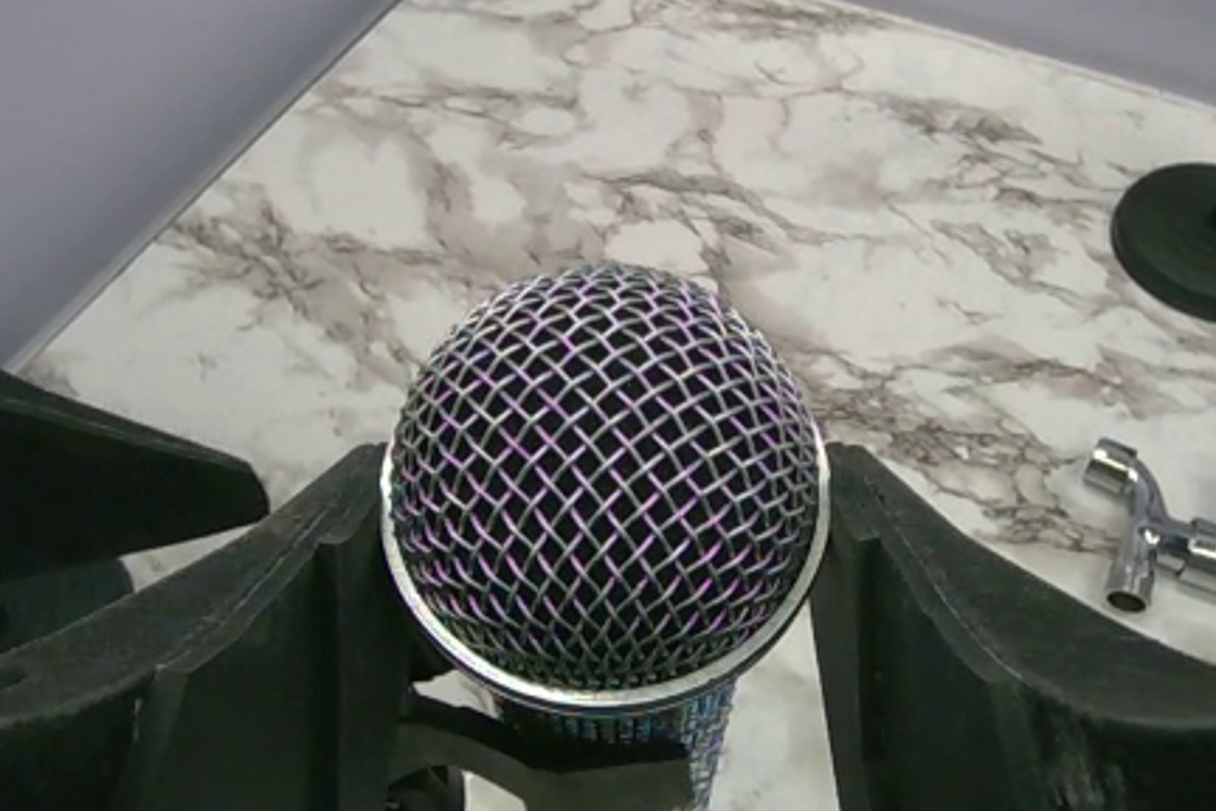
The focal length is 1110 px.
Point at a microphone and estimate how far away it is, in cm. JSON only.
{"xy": [603, 466], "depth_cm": 10.6}
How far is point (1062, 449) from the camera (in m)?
0.540
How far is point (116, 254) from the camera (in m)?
0.672
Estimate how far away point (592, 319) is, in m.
0.115
